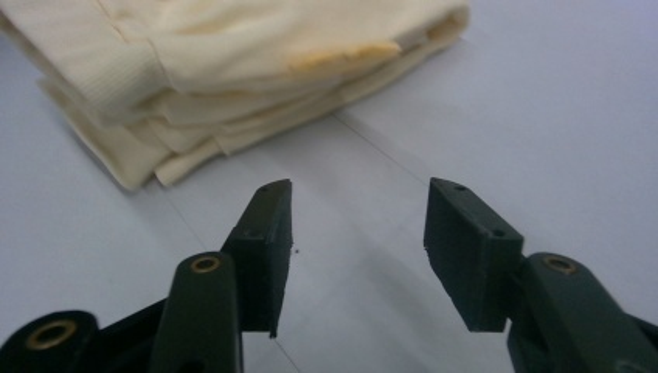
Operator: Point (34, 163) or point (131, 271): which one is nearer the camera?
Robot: point (131, 271)
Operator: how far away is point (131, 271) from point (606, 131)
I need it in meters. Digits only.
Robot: 0.235
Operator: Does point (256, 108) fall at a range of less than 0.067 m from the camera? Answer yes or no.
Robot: no
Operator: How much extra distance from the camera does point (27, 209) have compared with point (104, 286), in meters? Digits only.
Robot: 0.026
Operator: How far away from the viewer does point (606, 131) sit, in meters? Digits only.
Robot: 0.161
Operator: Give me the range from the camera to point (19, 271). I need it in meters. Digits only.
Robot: 0.160
